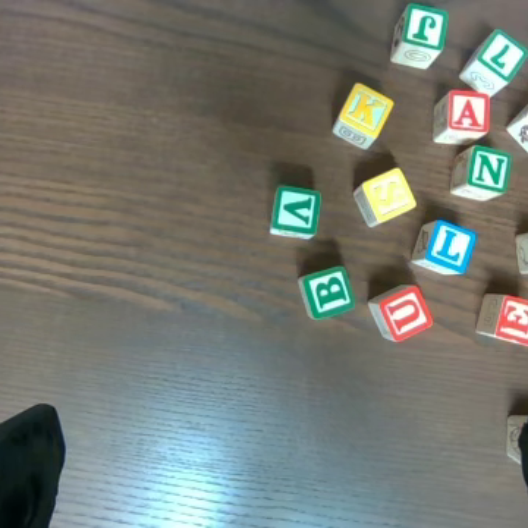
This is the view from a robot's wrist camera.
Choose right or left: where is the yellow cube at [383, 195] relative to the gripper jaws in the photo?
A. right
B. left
A
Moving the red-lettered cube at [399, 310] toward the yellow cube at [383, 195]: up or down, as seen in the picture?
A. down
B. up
B
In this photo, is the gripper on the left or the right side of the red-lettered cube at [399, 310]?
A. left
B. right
A
